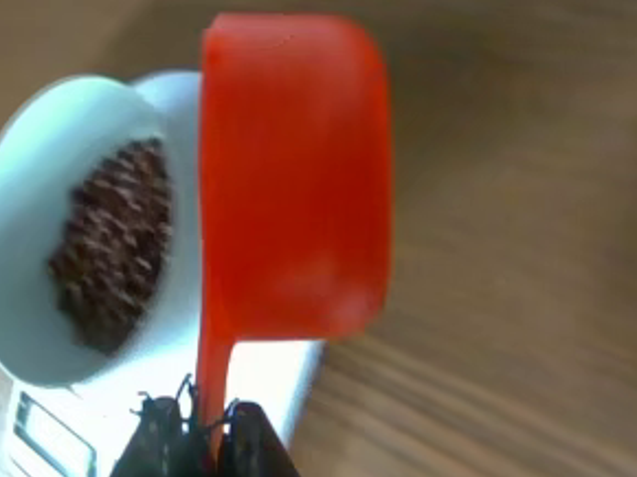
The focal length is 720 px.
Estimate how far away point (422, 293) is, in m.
0.268
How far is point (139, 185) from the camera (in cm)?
29.9
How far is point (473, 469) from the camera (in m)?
0.245
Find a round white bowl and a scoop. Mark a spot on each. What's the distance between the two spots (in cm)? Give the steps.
Round white bowl: pixel (88, 113), depth ≈ 29.7 cm
Scoop: pixel (328, 157), depth ≈ 10.0 cm
Offset across the image ≈ 7.3 cm
Depth offset = 29.7 - 10.0 = 19.7 cm
Total distance = √(offset across the image² + depth offset²) = √(7.3² + 19.7²) = 21.0 cm
